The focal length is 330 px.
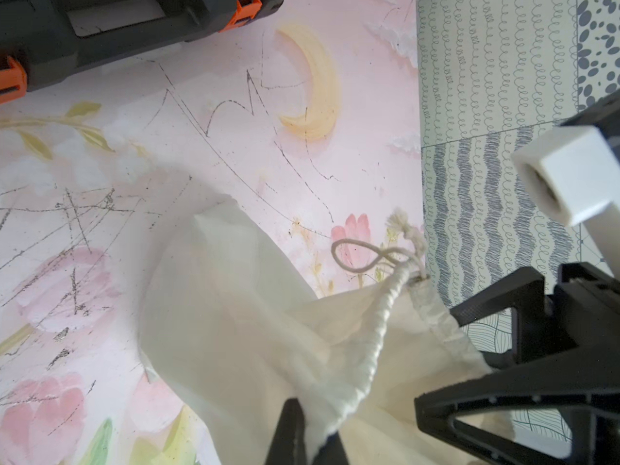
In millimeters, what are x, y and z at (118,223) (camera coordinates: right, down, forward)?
(-180, -8, 305)

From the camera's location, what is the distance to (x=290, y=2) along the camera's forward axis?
0.453 meters

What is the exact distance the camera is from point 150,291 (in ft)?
1.060

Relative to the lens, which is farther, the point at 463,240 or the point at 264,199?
the point at 463,240

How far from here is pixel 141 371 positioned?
319mm

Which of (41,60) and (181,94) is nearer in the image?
(41,60)

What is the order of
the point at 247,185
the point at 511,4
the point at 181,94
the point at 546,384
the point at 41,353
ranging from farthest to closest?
1. the point at 511,4
2. the point at 247,185
3. the point at 181,94
4. the point at 41,353
5. the point at 546,384

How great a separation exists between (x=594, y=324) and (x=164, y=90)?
37.5 cm

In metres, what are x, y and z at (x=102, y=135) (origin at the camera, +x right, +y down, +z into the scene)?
(-0.190, -0.083, 0.295)

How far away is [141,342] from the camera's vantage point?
0.318m

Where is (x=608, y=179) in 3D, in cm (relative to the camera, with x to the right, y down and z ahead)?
(10.6, -1.8, 11.8)

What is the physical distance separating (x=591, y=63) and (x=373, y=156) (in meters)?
0.396

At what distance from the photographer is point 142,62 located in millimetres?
319

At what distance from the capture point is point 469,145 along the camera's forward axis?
72.0 cm

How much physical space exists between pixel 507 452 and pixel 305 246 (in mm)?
355

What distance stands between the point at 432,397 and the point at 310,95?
0.425 m

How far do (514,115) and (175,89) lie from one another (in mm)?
634

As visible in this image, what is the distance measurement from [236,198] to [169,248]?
97mm

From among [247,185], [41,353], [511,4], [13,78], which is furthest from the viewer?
[511,4]

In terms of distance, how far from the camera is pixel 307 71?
1.564ft

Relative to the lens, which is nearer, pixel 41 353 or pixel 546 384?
pixel 546 384

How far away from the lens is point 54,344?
27.1 cm

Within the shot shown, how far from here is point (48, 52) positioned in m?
0.211
